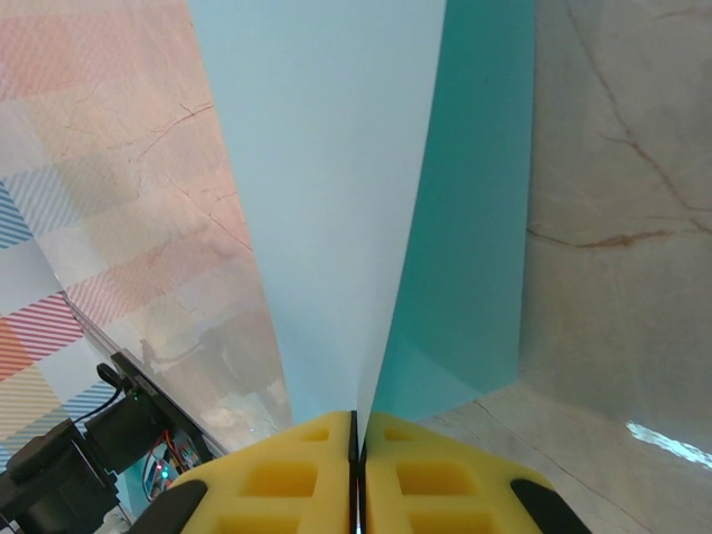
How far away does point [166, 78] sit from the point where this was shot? ~0.141 meters
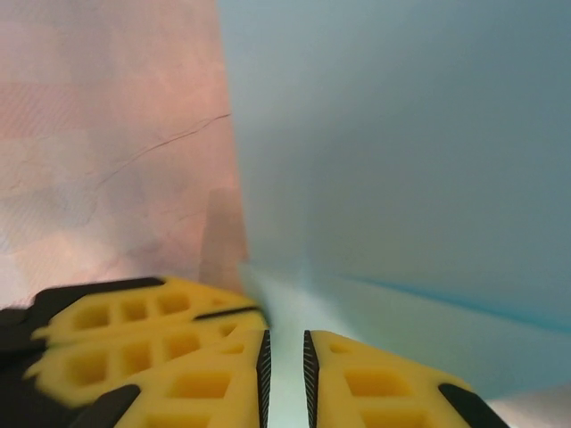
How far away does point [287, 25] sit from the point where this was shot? ~0.085 meters
